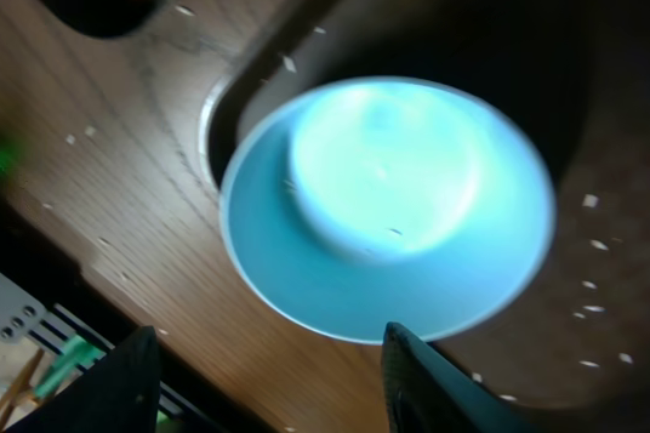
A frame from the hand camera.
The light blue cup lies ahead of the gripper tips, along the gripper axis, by 11.4 centimetres.
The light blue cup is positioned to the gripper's right.
